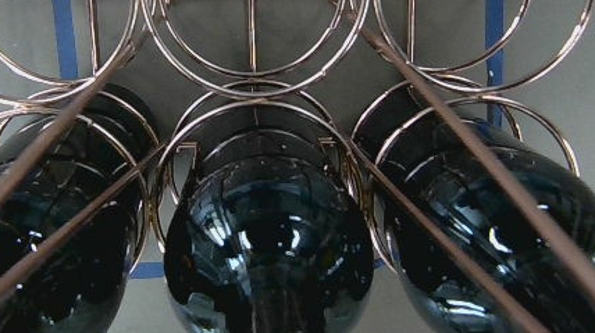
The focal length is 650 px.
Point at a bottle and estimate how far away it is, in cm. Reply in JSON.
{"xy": [267, 254], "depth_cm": 19.0}
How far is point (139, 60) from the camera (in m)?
0.36
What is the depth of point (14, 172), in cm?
20.7
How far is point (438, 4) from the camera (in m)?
0.36
